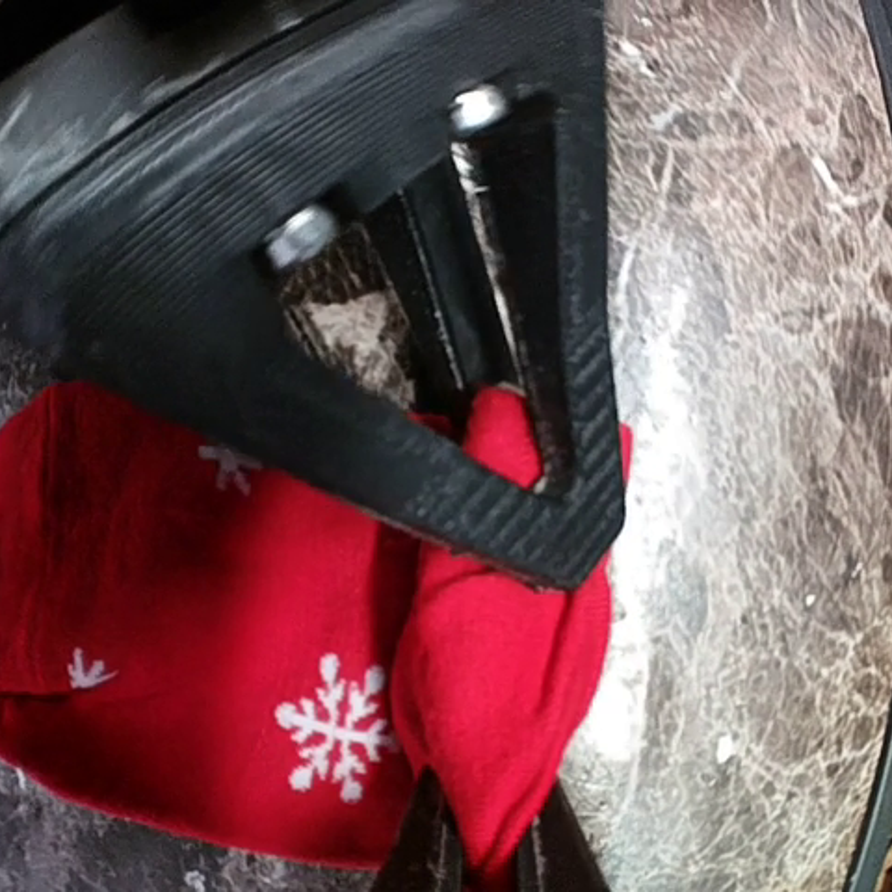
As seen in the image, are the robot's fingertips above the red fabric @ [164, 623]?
No
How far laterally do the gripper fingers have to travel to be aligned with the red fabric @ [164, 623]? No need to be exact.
Left: 5 centimeters
